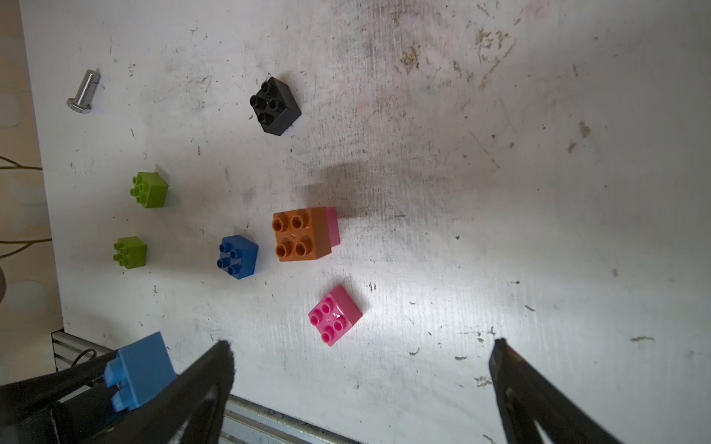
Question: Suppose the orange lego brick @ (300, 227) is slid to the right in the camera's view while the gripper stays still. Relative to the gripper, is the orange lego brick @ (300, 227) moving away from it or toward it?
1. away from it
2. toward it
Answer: 2.

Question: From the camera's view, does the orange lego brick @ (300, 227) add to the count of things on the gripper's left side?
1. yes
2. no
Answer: 1.

